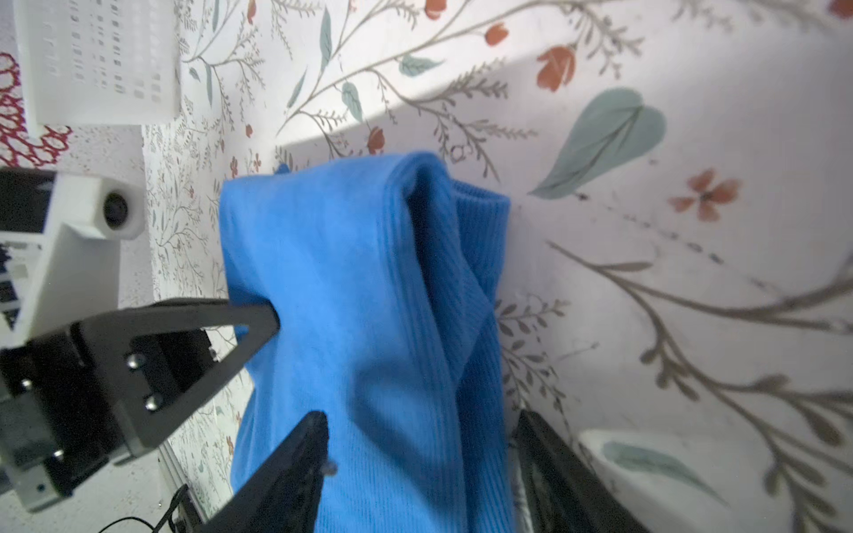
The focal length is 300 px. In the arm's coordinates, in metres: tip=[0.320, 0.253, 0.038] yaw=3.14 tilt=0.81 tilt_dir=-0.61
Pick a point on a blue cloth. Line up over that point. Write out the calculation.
Blue cloth: pixel (368, 243)
Spot straight below the gripper: (421, 429)
Gap right in the image ≈ -0.008 m
Gap up in the image ≈ 0.055 m
Image right, in the arm's axes = (cos(yaw), sin(yaw)) = (cos(3.14), sin(3.14)) = (-1.000, 0.002)
Image up, in the arm's axes = (-sin(yaw), cos(yaw)) = (-0.002, -1.000)
Move = gap right × image right + gap up × image up = -0.008 × (-1.000, 0.002) + 0.055 × (-0.002, -1.000) = (0.008, -0.055) m
Goal = tip + move = (0.320, 0.253) + (0.008, -0.055) = (0.328, 0.198) m
Length of the move = √(0.008² + (-0.055)²) = 0.056 m
Lined up to begin with (within 0.02 m)? 0.056 ≥ 0.02, so no
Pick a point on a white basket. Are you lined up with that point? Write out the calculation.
White basket: pixel (99, 49)
Spot straight below the gripper: (421, 429)
Gap right in the image ≈ -0.347 m
Gap up in the image ≈ 0.226 m
Image right, in the arm's axes = (cos(yaw), sin(yaw)) = (cos(3.14), sin(3.14)) = (-1.000, 0.002)
Image up, in the arm's axes = (-sin(yaw), cos(yaw)) = (-0.002, -1.000)
Move = gap right × image right + gap up × image up = -0.347 × (-1.000, 0.002) + 0.226 × (-0.002, -1.000) = (0.347, -0.227) m
Goal = tip + move = (0.320, 0.253) + (0.347, -0.227) = (0.667, 0.026) m
Length of the move = √(0.347² + (-0.227)²) = 0.415 m
Lined up (within 0.02 m)? 0.415 ≥ 0.02, so no
